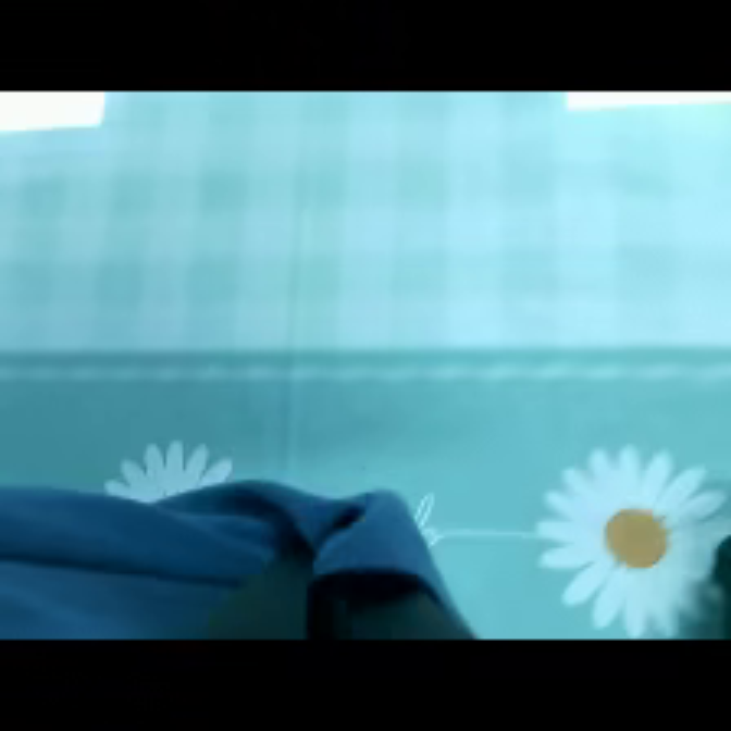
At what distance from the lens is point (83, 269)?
597mm

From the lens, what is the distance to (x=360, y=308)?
54.7 centimetres

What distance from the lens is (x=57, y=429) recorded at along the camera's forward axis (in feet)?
1.894

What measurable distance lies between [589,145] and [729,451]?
236 mm

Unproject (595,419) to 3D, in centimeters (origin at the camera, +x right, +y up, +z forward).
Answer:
(18.6, -0.9, 50.0)

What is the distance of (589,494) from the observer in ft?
1.627

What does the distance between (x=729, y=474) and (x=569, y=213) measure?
20.7 cm

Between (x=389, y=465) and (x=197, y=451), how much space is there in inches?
5.59

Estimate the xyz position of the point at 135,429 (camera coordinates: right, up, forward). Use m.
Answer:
(-0.137, -0.017, 0.565)

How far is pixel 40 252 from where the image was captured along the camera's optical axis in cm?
60.7

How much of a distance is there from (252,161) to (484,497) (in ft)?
1.030

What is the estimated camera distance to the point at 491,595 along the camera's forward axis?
1.632 ft

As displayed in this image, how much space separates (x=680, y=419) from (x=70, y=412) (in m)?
0.437

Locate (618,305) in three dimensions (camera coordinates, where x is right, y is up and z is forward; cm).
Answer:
(20.6, 6.9, 51.3)

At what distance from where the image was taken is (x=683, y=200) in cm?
52.1

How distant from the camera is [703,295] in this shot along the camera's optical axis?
50.5 cm

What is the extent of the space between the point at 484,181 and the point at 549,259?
0.257 ft

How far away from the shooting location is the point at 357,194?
0.568 meters
